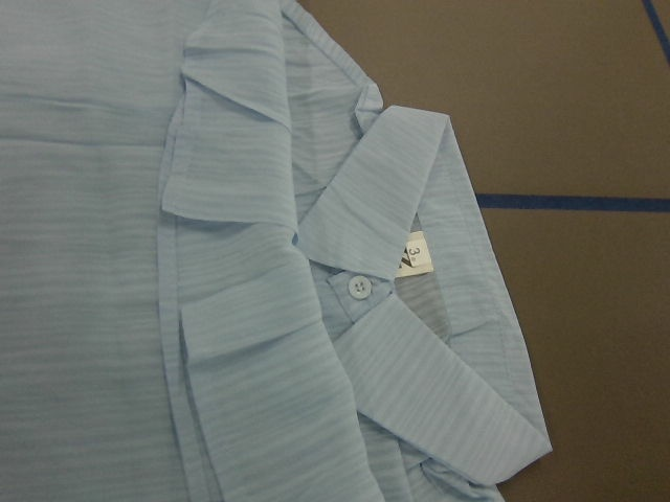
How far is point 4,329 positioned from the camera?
0.698 feet

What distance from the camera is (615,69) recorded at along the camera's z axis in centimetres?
36.8

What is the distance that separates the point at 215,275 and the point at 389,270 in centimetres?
9.2

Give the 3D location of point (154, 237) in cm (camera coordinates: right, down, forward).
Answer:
(-9.1, -0.6, 24.2)

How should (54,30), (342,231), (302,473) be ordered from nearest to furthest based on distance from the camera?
1. (302,473)
2. (342,231)
3. (54,30)

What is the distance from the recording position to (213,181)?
257 millimetres

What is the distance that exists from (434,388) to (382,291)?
0.055 m

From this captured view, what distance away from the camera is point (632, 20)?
0.397m

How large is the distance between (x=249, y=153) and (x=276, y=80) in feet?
0.179

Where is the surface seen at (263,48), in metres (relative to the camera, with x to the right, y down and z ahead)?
(-0.045, -0.124, 0.298)

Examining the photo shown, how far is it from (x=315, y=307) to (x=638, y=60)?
0.335 m

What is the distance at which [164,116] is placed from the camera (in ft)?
0.902

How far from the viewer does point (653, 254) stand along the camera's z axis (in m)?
0.304

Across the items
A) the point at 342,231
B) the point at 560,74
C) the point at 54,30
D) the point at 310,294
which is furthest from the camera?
the point at 560,74

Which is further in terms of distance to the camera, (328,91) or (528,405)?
(328,91)

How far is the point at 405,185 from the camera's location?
0.932ft

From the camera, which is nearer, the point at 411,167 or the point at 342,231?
the point at 342,231

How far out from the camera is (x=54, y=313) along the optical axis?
219 mm

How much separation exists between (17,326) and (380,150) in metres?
0.207

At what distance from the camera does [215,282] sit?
0.238 meters

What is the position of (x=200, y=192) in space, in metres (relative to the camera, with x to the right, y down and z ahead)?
(-0.071, -0.030, 0.253)

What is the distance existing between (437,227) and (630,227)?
13.4 centimetres

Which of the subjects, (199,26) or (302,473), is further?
(199,26)
